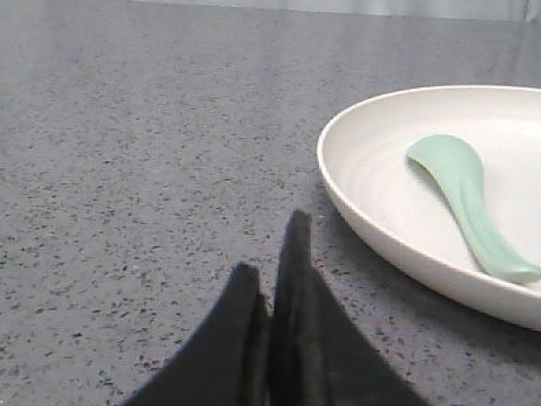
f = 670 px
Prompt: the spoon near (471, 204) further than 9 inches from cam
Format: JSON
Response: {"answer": true}

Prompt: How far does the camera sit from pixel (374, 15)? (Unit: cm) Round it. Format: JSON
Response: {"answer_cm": 73}

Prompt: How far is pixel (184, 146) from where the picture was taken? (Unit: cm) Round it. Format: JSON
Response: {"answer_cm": 39}

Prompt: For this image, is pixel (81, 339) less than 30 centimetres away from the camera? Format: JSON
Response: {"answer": true}

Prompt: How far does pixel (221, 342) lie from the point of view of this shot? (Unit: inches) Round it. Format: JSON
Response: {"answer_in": 4}

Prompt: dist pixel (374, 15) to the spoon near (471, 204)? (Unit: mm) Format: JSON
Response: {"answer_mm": 468}

